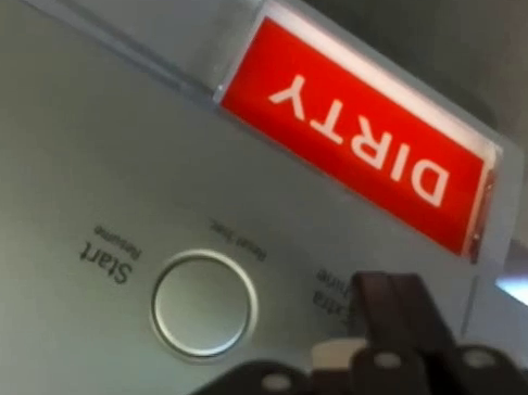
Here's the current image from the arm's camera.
A point further along the ray from the round Start button at (202, 304) past the label at (356, 131) lies on which side of the label at (356, 131), right or left? Right
Which of the label at (356, 131) or the round Start button at (202, 304) could be slid left, as the camera sees it, without getting any closer to the other? The round Start button
